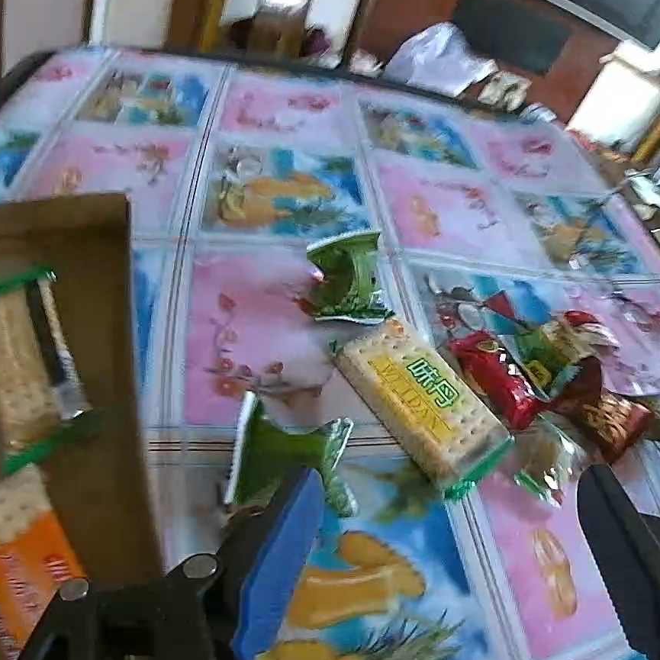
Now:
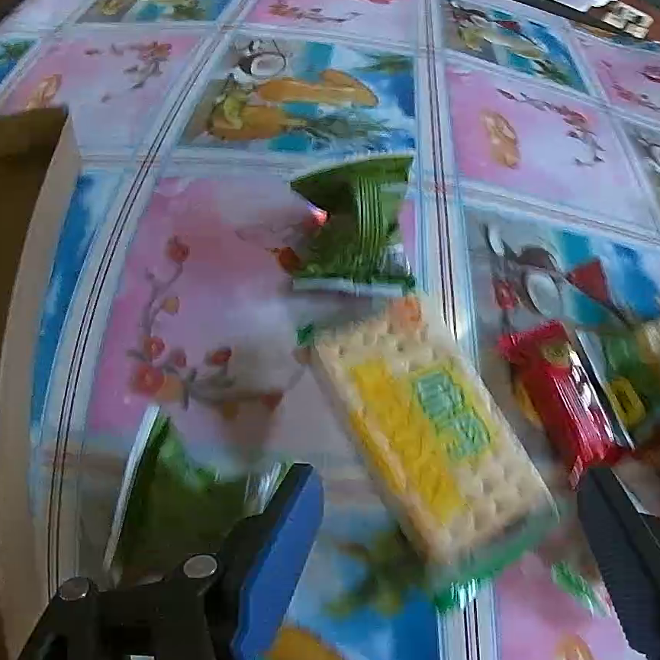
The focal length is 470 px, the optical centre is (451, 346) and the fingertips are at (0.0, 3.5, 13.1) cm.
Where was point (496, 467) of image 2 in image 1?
[466, 411]
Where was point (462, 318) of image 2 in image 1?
[423, 333]
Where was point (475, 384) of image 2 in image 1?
[444, 364]
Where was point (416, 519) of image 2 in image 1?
[425, 442]
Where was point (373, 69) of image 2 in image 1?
[326, 169]
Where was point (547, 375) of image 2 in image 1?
[484, 360]
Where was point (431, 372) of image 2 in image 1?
[416, 360]
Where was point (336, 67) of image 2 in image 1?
[300, 169]
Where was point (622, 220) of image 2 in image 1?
[517, 264]
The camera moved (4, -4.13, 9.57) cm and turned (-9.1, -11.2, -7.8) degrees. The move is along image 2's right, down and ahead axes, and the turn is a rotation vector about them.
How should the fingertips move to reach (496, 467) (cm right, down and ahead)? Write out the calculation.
In image 1: (466, 411)
Lens distortion: small
With the camera's turn undone = (466, 411) rotated by (9.1, 11.2, 7.8) degrees = (555, 344)
Parallax in y = 344 - 467 = -123 px
Pixels from centre = 344 - 346 = -2 px
Depth = (focal length × move down - pixels from centre × move ahead) / parallax = (470 × (-4.13) - (-2) × 9.57) / (-123) = (-1941.1 - (-19.14)) / (-123) = -1921.96 / (-123) = 15.6 cm
Right of the camera = (x - centre x) × depth / focal length = (496 - 451) × 15.6 / 470 = 1.5 cm
Down from the camera = (y - centre y) × depth / focal length = (467 - 346) × 15.6 / 470 = 4.0 cm
Offset = (right, down, depth) - fingertips = (1.5, 4.0, 15.6) - (0.0, 3.5, 13.1) = (1.5, 0.5, 2.5) cm
Is that point where the fingertips would close? no
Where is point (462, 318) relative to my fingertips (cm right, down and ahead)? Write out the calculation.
In image 1: (423, 333)
Lens distortion: small
With the camera's turn undone = (423, 333) rotated by (9.1, 11.2, 7.8) degrees = (523, 259)
Parallax in x = 523 - 462 = 61 px
Pixels from centre = 523 - 451 = 72 px
Depth = (focal length × move right - pixels from centre × move ahead) / parallax = (470 × 4 - 72 × 9.57) / 61 = (1880 - 689.04) / 61 = 1190.96 / 61 = 19.5 cm
Right of the camera = (x - centre x) × depth / focal length = (462 - 451) × 19.5 / 470 = 0.5 cm
Down from the camera = (y - centre y) × depth / focal length = (318 - 346) × 19.5 / 470 = -1.2 cm
Offset = (right, down, depth) - fingertips = (0.5, -1.2, 19.5) - (0.0, 3.5, 13.1) = (0.5, -4.7, 6.4) cm
Is that point where the fingertips would close? no
